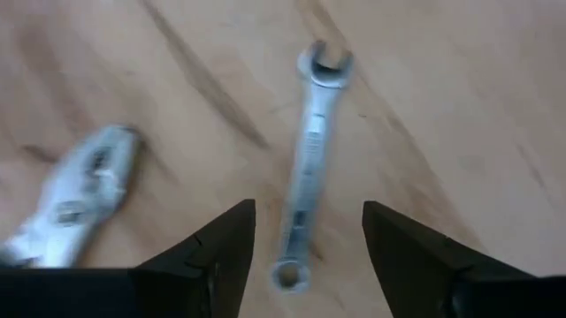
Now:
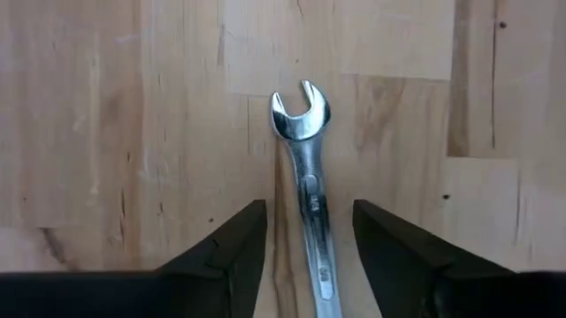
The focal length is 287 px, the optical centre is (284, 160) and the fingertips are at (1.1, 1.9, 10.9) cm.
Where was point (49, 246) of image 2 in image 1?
[38, 157]
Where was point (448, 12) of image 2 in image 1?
out of view
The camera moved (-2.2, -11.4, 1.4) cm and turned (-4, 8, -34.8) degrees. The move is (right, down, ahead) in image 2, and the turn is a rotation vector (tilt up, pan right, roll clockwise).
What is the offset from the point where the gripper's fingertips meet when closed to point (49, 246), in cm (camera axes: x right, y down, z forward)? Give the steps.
Same point in image 1: (38, 157)
Lens distortion: small
Without the rotation = (38, 157) rotated by (4, -8, 34.8) degrees = (16, -40)
Disparity in y = -40 - 246 = -286 px
Pixels from centre = -40 - 160 = -200 px
Depth = (focal length * move down - pixels from centre * move ahead) / disparity = (287 * (-11.4) - (-200) * 1.4) / (-286) = (-3271.8 - (-280)) / (-286) = -2991.8 / (-286) = 10.5 cm
Right of the camera = (x - centre x) * depth / focal length = (49 - 284) * 10.5 / 287 = -8.6 cm
Down from the camera = (y - centre y) * depth / focal length = (246 - 160) * 10.5 / 287 = 3.1 cm
Offset = (right, down, depth) - fingertips = (-8.6, 3.1, 10.5) - (1.1, 1.9, 10.9) = (-9.7, 1.2, -0.4) cm
Between the fingers? no
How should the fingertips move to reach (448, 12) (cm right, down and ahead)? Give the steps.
Same point in image 1: out of view, so can't triangulate
Depth by eye ≈ 11.2 cm
Right of the camera ≈ 6.5 cm
Down from the camera ≈ -5.9 cm
Offset = (right, down, depth) - fingertips = (6.5, -5.9, 11.2) - (1.1, 1.9, 10.9) = (5.4, -7.8, 0.3) cm
Between the fingers? no
